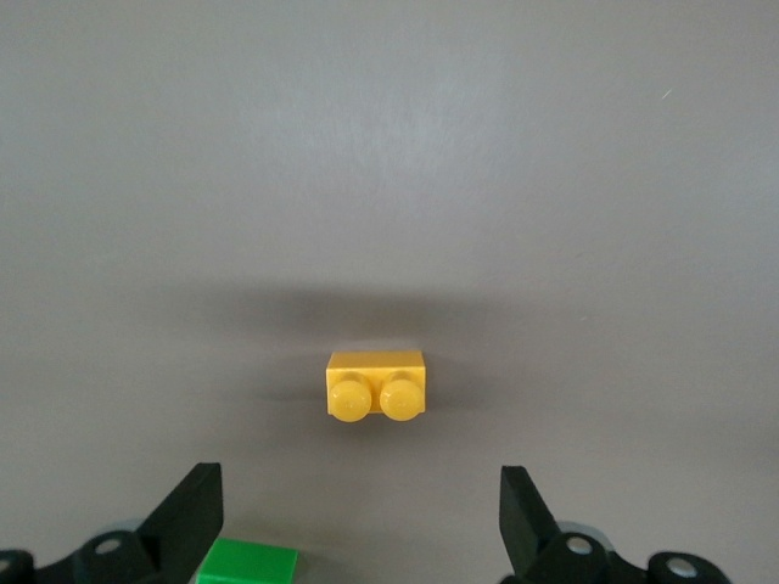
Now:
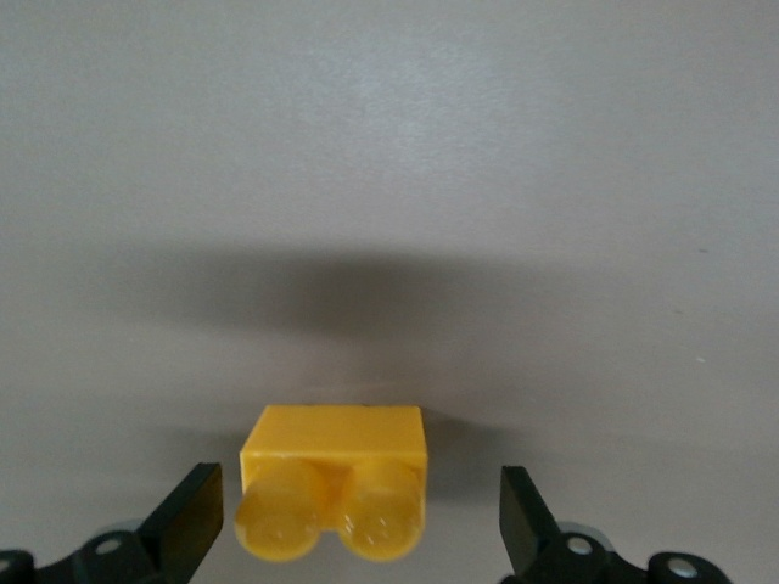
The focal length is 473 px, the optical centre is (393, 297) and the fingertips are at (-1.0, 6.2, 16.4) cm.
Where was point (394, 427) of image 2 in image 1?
[407, 359]
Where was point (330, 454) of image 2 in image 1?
[372, 369]
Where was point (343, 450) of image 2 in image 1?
[379, 367]
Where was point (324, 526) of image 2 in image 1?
[371, 407]
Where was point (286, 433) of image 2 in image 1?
[347, 362]
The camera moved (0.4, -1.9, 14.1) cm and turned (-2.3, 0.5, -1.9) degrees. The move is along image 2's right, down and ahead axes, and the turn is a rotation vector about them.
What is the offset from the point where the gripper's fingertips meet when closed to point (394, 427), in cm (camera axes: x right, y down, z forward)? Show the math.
Match in image 1: (407, 359)
Lens distortion: small
With the camera's turn undone = (407, 359) rotated by (2.3, -0.5, 1.9) degrees = (401, 340)
Disparity in y = 340 - 427 = -87 px
Pixels from centre = 340 - 297 = 43 px
Depth = (focal length × move down - pixels from centre × move ahead) / disparity = (473 × (-1.9) - 43 × 14.1) / (-87) = (-898.7 - 606.3) / (-87) = -1505 / (-87) = 17.3 cm
Right of the camera = (x - centre x) × depth / focal length = (394 - 393) × 17.3 / 473 = 0.0 cm
Down from the camera = (y - centre y) × depth / focal length = (427 - 297) × 17.3 / 473 = 4.8 cm
Offset = (right, down, depth) - fingertips = (0.0, 4.8, 17.3) - (-1.0, 6.2, 16.4) = (1.0, -1.4, 0.9) cm
Would closing now pinch that exact spot? maybe
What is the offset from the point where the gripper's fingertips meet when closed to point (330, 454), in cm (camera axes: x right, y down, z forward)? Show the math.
Match in image 1: (372, 369)
Lens distortion: small
With the camera's turn undone = (372, 369) rotated by (2.3, -0.5, 1.9) degrees = (366, 349)
Disparity in y = 349 - 454 = -105 px
Pixels from centre = 349 - 297 = 52 px
Depth = (focal length × move down - pixels from centre × move ahead) / disparity = (473 × (-1.9) - 52 × 14.1) / (-105) = (-898.7 - 733.2) / (-105) = -1631.9 / (-105) = 15.5 cm
Right of the camera = (x - centre x) × depth / focal length = (330 - 393) × 15.5 / 473 = -2.1 cm
Down from the camera = (y - centre y) × depth / focal length = (454 - 297) × 15.5 / 473 = 5.1 cm
Offset = (right, down, depth) - fingertips = (-2.1, 5.1, 15.5) - (-1.0, 6.2, 16.4) = (-1.1, -1.1, -0.9) cm
Would closing now pinch that exact spot? maybe
